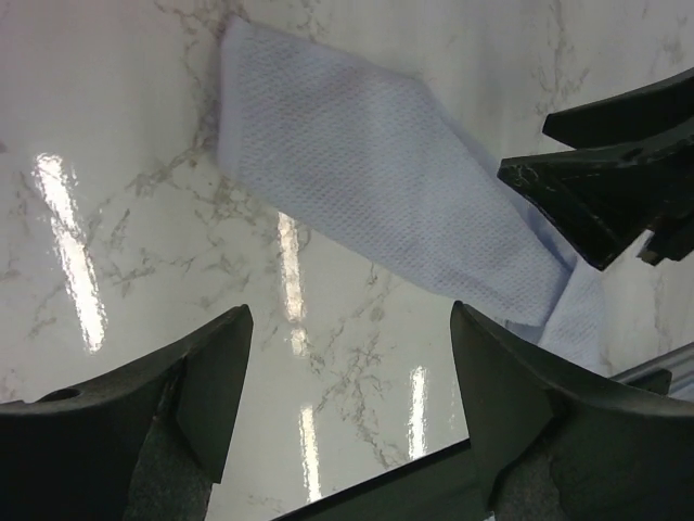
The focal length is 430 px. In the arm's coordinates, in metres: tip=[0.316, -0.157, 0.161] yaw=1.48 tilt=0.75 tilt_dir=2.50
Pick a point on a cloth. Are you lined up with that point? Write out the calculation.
Cloth: pixel (343, 141)
Spot straight below the gripper: (252, 237)
Offset right in the image: about 0.062 m
Offset up in the image: about 0.062 m
Image right, in the arm's axes = (cos(yaw), sin(yaw)) = (cos(1.48), sin(1.48)) = (0.091, 0.996)
Image up, in the arm's axes = (-sin(yaw), cos(yaw)) = (-0.996, 0.091)
Move = offset right * image right + offset up * image up = 0.062 * (0.091, 0.996) + 0.062 * (-0.996, 0.091) = (-0.056, 0.067) m
Target = tip + move = (0.316, -0.157) + (-0.056, 0.067) = (0.260, -0.090) m
Length of the move = sqrt((-0.056)^2 + 0.067^2) = 0.087 m
Lined up (within 0.02 m)? 0.087 >= 0.02, so no
